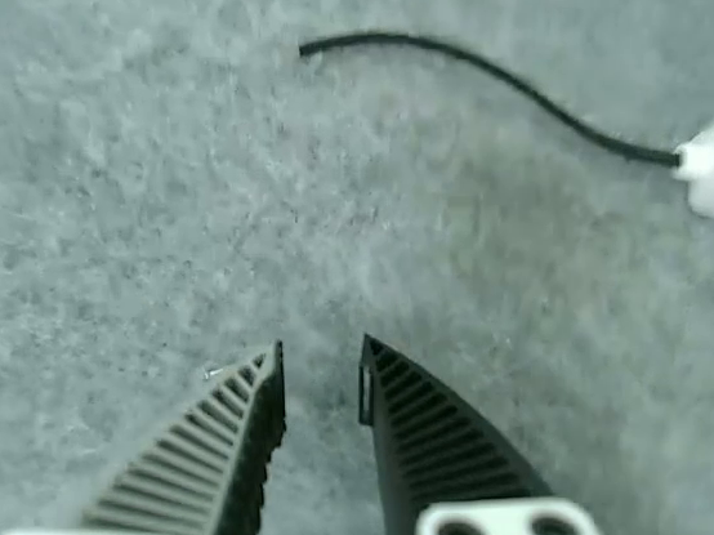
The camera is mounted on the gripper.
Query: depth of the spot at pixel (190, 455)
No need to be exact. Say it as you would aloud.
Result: nine centimetres
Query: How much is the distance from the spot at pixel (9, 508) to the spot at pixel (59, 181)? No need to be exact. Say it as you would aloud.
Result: nine centimetres
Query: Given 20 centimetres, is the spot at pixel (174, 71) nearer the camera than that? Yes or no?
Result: yes
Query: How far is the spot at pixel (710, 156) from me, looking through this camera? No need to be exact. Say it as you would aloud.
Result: eighteen centimetres
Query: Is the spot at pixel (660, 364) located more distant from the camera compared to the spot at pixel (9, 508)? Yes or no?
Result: yes
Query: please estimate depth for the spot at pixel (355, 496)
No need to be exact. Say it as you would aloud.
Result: sixteen centimetres
